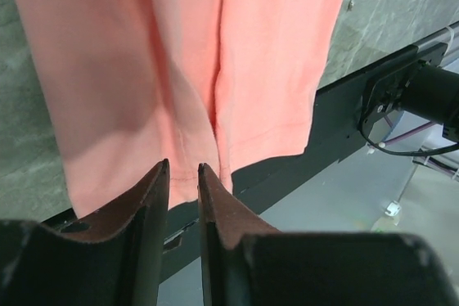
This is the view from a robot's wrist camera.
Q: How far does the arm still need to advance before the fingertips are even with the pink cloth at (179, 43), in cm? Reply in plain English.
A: 6.3cm ahead.
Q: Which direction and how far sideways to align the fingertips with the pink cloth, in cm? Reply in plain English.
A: Roughly 0.4cm to the left for the pink cloth.
